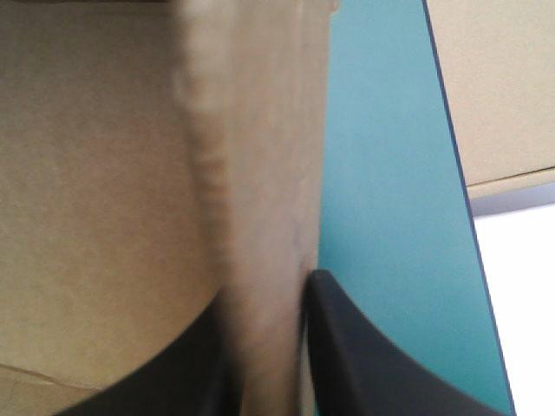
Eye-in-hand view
Q: Along the viewing direction, how far away is pixel (551, 26), in centimetres?
A: 25.5
Q: What depth would a depth sensor at the camera report for pixel (514, 108), in centimetres?
A: 25.4
Q: Pixel (499, 259): more than 10 cm from the lens or not? True or false?
A: True
Q: What depth would a depth sensor at the camera report for pixel (453, 17), in centimetres?
A: 26.0
Q: What's the depth to pixel (506, 278), in centimetres?
A: 25.6
Q: Depth reading at pixel (373, 380), in centimetres?
A: 7.0
Q: how far is pixel (453, 17) from pixel (551, 26) in real life
Use centimetres.
A: 5.7
